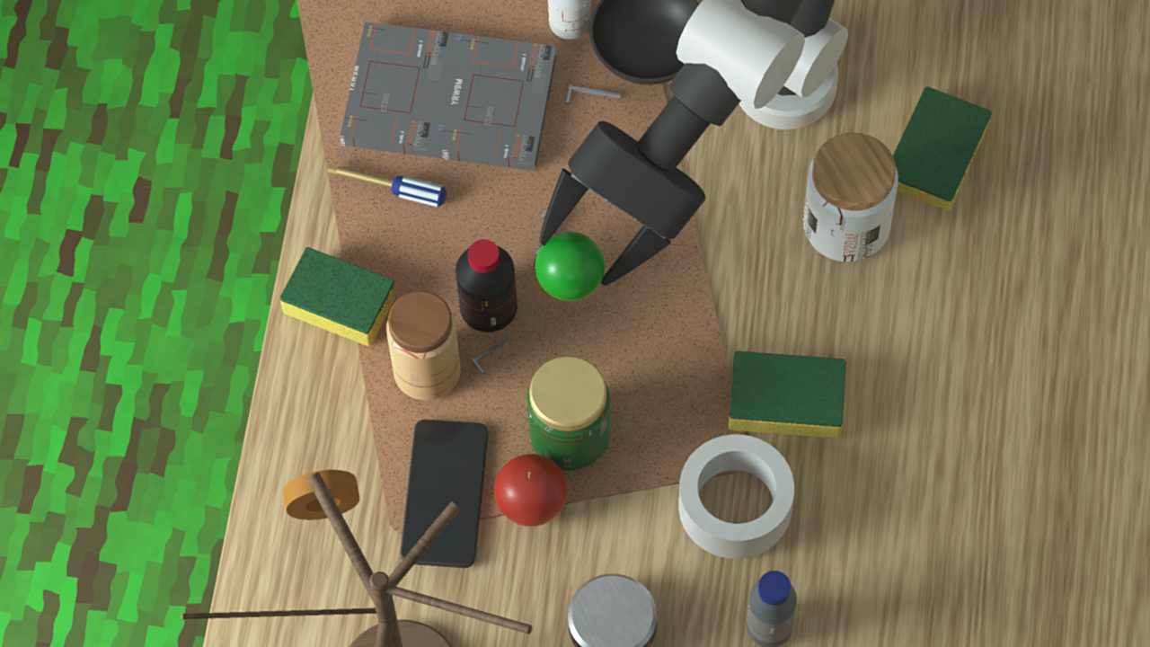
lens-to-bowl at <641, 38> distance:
10.5 ft
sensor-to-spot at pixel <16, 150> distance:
13.6 ft
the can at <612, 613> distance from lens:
9.5 ft
